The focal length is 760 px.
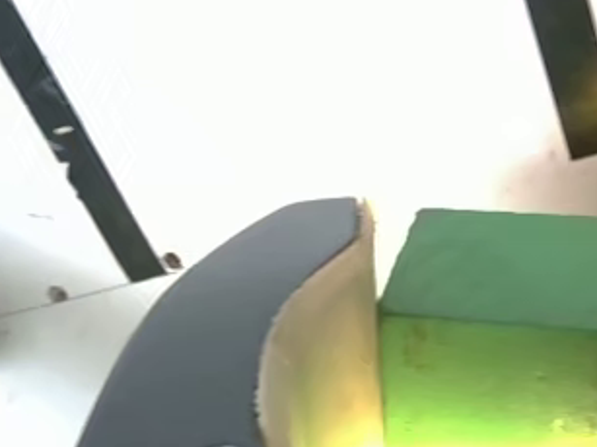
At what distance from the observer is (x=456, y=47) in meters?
0.24

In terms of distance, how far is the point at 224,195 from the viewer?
0.30 meters

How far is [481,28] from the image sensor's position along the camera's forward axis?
9.37 inches

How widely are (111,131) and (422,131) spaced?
0.396 ft

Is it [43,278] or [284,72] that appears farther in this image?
[43,278]

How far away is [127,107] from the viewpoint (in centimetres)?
29.5

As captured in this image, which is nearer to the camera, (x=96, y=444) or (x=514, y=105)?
(x=96, y=444)

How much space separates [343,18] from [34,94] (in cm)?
12.8

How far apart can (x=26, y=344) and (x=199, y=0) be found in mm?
195

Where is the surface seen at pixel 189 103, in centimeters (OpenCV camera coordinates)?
(-3.9, -4.3, 28.5)

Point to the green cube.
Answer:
[500, 350]

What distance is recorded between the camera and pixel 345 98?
0.26 metres

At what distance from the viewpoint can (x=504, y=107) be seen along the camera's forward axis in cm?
24.6

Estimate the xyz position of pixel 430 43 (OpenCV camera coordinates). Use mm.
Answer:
(43, -58, 245)

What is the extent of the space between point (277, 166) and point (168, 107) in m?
0.04

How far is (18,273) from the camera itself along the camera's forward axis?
1.154 ft

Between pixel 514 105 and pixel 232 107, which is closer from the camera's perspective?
pixel 514 105

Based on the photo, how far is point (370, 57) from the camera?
25.4cm
